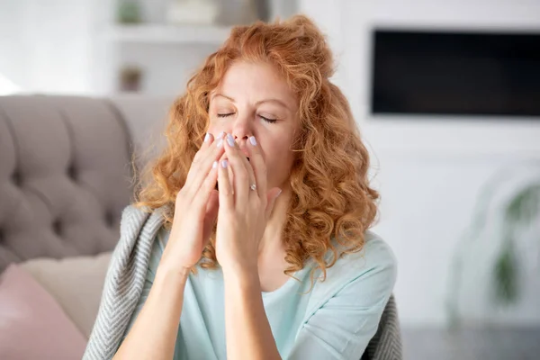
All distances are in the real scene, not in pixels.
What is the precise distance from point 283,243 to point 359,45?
9.22ft

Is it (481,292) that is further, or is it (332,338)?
(481,292)

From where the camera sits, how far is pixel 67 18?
14.2ft

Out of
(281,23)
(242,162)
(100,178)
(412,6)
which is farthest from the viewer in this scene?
(412,6)

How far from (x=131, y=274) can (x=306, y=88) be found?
1.61 feet

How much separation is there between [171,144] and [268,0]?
3.00 meters

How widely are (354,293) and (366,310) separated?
4 centimetres

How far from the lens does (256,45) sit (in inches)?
55.8

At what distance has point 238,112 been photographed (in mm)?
1371

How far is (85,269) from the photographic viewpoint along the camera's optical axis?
5.97 feet

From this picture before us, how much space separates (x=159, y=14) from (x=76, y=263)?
113 inches

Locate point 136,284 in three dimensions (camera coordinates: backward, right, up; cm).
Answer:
(-140, -26, -20)

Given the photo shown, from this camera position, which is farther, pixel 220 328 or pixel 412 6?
pixel 412 6

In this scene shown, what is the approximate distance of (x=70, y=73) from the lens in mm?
4340

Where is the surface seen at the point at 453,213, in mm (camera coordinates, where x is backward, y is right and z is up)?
(-4215, 1050, -193)

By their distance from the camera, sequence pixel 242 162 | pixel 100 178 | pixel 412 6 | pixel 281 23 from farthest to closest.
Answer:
pixel 412 6
pixel 100 178
pixel 281 23
pixel 242 162

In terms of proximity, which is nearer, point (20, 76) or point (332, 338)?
point (332, 338)

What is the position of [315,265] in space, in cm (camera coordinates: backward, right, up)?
(-144, 9, -17)

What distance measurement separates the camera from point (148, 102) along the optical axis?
7.34 ft

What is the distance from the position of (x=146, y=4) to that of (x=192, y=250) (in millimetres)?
3408

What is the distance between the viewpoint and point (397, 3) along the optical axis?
161 inches

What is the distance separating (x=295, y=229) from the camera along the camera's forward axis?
1464 millimetres

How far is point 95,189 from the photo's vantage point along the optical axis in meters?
2.05
